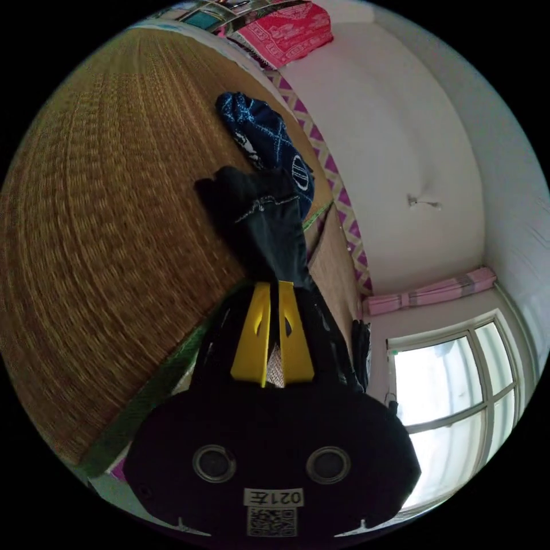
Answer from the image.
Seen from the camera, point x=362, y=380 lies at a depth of 29.8 inches.
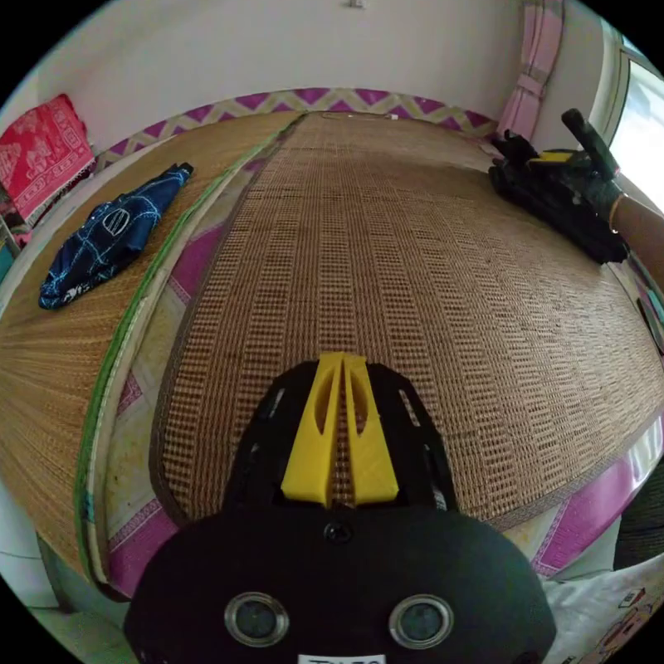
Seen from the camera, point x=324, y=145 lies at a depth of 24.6 inches.
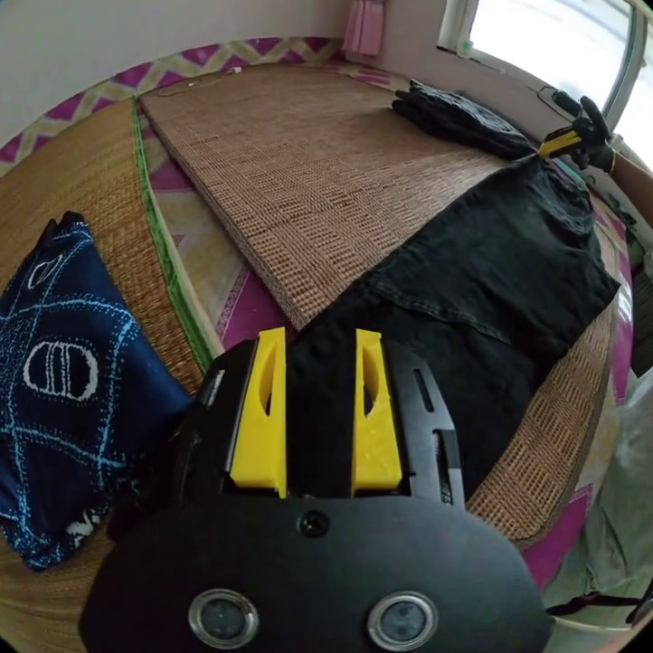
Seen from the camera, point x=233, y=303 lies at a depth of 10.5 inches.
